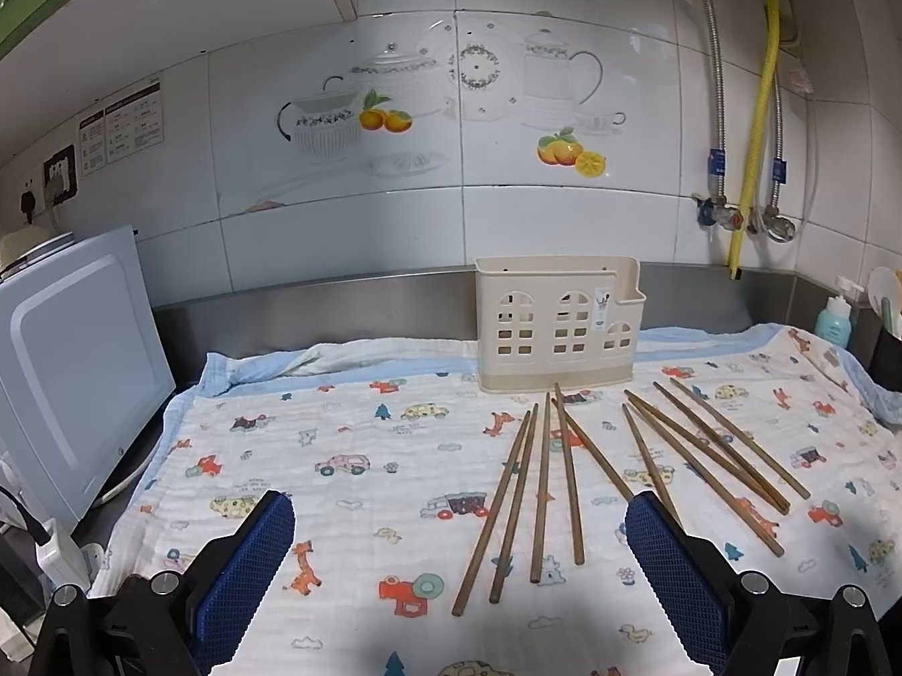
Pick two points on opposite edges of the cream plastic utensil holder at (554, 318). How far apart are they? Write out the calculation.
Real span: about 15.2 cm
Edges: (560, 256), (562, 386)
Apparent span = sqrt((562 - 560)^2 + (386 - 256)^2) = 130 px
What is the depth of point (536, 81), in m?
0.426
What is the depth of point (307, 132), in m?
0.426
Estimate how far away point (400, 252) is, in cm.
52.4
